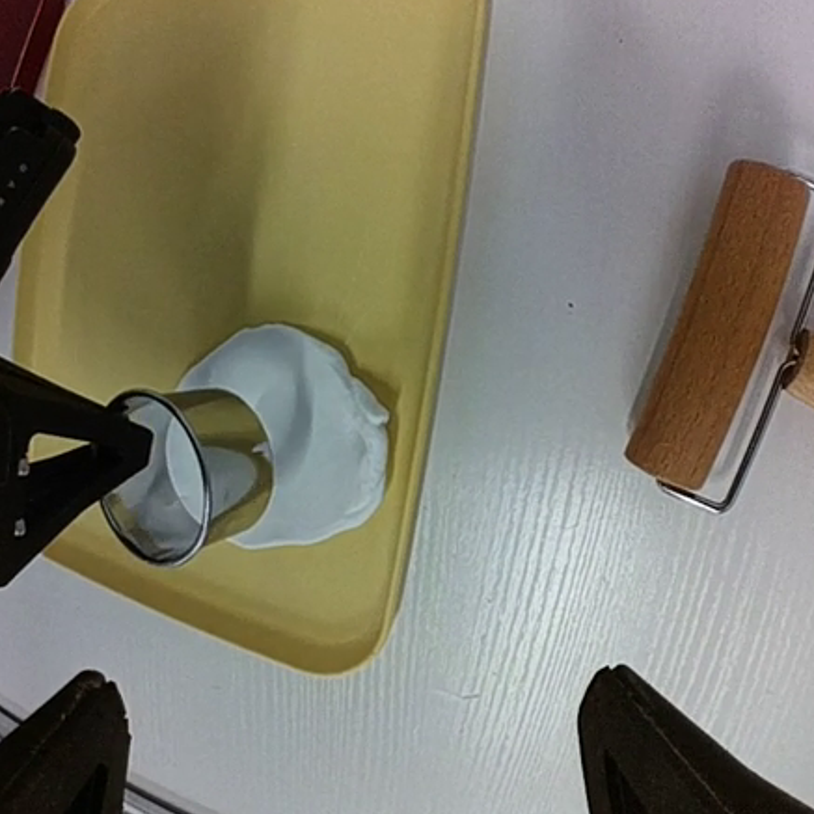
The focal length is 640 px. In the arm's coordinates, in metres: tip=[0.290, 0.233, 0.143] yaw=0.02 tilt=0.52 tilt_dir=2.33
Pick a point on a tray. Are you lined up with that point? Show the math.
Tray: pixel (336, 177)
Spot straight below the gripper: (509, 491)
Error right in the image ≈ -0.067 m
Error up in the image ≈ 0.118 m
Image right, in the arm's axes = (cos(yaw), sin(yaw)) = (cos(0.02), sin(0.02)) = (1.000, 0.020)
Image up, in the arm's axes = (-sin(yaw), cos(yaw)) = (-0.020, 1.000)
Move = error right × image right + error up × image up = -0.067 × (1.000, 0.020) + 0.118 × (-0.020, 1.000) = (-0.069, 0.117) m
Target = tip + move = (0.290, 0.233) + (-0.069, 0.117) = (0.221, 0.350) m
Distance to move = √((-0.069)² + 0.117²) = 0.136 m
Lined up (within 0.02 m)? 0.136 ≥ 0.02, so no
